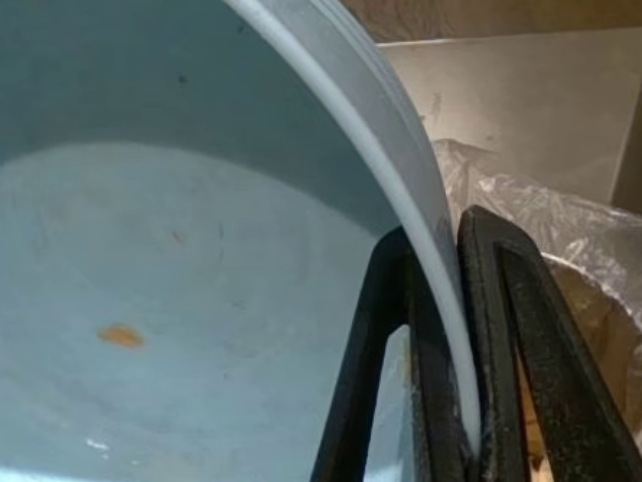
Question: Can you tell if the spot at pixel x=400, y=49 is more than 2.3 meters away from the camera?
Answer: no

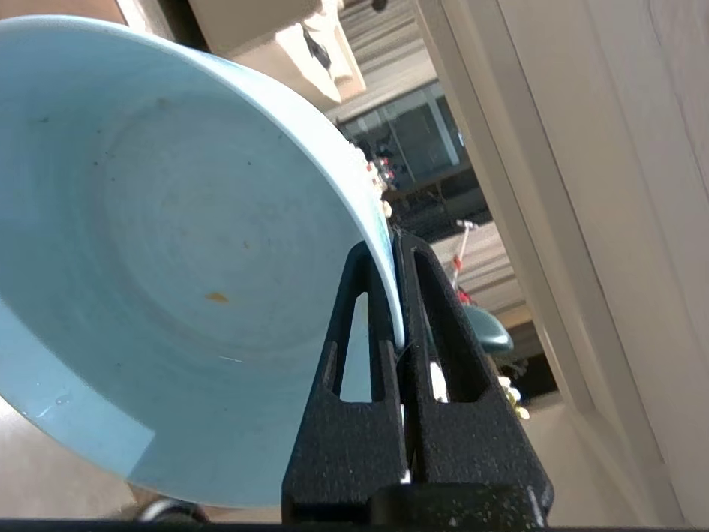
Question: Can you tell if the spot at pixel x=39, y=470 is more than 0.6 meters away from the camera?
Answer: yes

